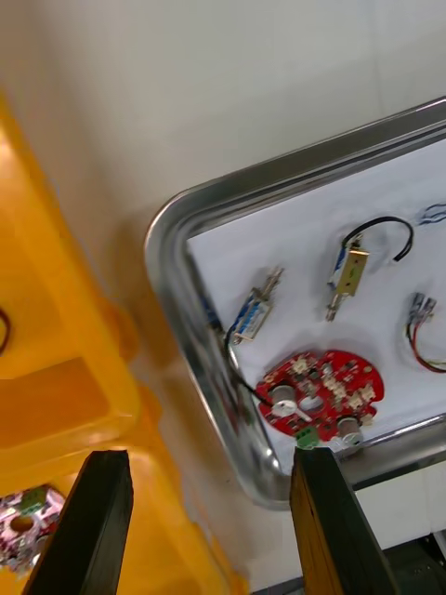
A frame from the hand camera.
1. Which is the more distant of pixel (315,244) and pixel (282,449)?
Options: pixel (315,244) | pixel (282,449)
pixel (282,449)
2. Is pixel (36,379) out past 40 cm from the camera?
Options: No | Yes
No
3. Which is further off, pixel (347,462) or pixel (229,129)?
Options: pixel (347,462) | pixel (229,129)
pixel (347,462)
